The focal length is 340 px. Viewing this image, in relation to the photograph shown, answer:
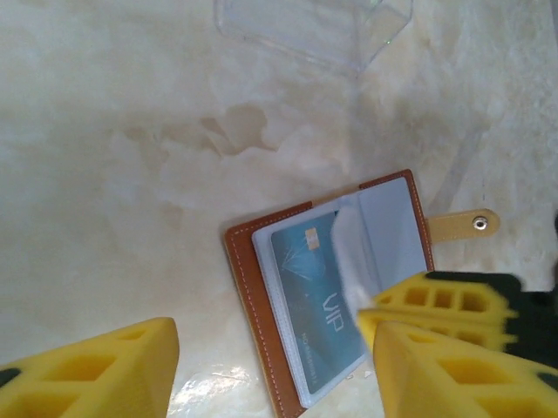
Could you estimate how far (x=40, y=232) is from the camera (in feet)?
0.410

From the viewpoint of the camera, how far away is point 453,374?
0.072m

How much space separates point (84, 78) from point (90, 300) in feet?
0.292

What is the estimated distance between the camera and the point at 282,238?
0.571 feet

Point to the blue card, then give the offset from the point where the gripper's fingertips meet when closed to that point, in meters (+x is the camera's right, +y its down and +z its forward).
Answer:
[318, 305], offset (0.024, 0.016, 0.090)

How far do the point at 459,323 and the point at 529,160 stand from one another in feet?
1.226

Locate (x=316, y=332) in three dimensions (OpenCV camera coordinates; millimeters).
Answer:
(23, 64, 182)

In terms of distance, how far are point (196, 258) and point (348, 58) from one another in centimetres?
17.1

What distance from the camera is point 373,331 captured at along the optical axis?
0.518 feet

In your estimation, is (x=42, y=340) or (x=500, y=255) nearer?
(x=42, y=340)

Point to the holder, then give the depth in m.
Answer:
[246, 314], 0.170 m

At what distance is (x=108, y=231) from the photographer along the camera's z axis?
0.138m

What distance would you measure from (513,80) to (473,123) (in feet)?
0.433

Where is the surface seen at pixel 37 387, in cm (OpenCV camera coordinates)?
(-4.1, 3.0, 5.8)

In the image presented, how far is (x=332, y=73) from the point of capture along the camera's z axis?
22.4 cm

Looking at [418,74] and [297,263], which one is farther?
[418,74]

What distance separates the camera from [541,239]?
405mm

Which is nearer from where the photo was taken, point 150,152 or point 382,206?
point 150,152

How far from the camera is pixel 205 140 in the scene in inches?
6.57
